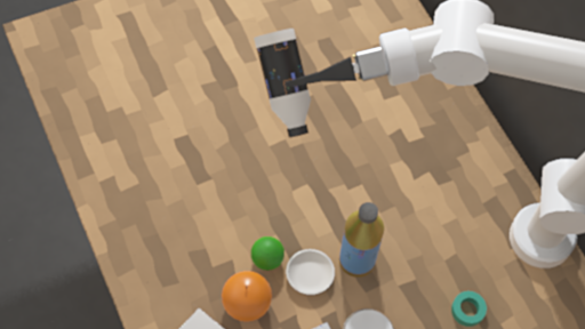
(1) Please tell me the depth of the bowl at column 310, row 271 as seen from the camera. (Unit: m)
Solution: 1.55
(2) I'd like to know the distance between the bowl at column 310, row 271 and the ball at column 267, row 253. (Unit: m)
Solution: 0.09
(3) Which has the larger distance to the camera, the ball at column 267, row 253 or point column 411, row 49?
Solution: ball at column 267, row 253
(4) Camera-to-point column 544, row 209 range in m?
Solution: 1.43
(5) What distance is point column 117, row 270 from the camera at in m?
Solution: 1.55
